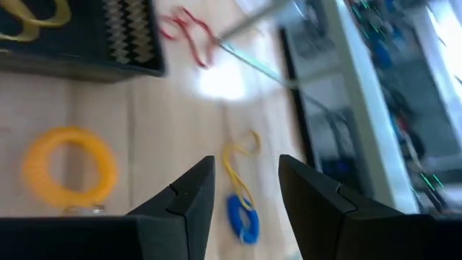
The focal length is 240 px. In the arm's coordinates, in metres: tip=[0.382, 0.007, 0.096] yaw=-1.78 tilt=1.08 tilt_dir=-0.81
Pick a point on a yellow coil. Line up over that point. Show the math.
Yellow coil: at (69, 167)
Going straight down, the gripper lands at: (133, 198)
Error right in the image ≈ -0.049 m
Error up in the image ≈ 0.012 m
Image right, in the arm's axes = (cos(yaw), sin(yaw)) = (cos(-1.78), sin(-1.78)) = (-0.208, -0.978)
Image up, in the arm's axes = (-sin(yaw), cos(yaw)) = (0.978, -0.208)
Move = error right × image right + error up × image up = -0.049 × (-0.208, -0.978) + 0.012 × (0.978, -0.208) = (0.022, 0.045) m
Target = tip + move = (0.382, 0.007) + (0.022, 0.045) = (0.404, 0.052) m
Length of the move = √(0.022² + 0.045²) = 0.050 m
Lined up before moving (within 0.02 m)? 0.050 ≥ 0.02, so no
